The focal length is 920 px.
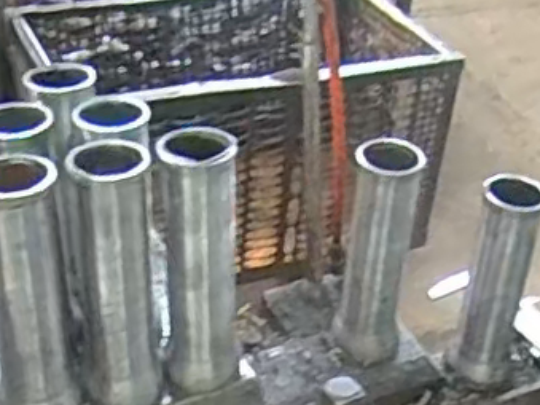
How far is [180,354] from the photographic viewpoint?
663mm

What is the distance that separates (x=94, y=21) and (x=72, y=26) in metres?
0.056

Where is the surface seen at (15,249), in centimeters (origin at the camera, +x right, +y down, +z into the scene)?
(-15.7, 2.9, 56.6)

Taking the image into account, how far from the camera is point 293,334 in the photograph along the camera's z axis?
0.830 m

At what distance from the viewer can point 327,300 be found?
32.79 inches

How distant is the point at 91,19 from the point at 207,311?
1617 millimetres

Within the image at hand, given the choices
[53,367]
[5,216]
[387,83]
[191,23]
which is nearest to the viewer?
[5,216]

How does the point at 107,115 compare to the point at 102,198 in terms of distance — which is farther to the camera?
the point at 107,115

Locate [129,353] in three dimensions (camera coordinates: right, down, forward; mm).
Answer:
(-97, 104, 641)

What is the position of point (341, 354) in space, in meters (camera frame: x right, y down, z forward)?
(0.060, 0.127, 0.773)

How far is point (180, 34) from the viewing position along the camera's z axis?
87.78 inches

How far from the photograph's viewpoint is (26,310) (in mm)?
589

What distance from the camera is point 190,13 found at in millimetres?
2221

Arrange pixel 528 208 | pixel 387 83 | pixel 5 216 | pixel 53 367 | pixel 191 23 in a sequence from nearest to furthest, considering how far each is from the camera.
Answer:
pixel 5 216
pixel 53 367
pixel 528 208
pixel 387 83
pixel 191 23

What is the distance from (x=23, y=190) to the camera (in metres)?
0.548

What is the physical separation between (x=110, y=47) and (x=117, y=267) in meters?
1.654

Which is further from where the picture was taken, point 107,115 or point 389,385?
point 389,385

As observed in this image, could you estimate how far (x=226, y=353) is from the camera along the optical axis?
0.674 metres

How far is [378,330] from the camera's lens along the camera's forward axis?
2.528ft

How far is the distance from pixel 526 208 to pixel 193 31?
5.323 feet

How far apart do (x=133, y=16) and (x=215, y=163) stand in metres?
1.667

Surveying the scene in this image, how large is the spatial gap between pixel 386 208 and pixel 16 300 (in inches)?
11.82
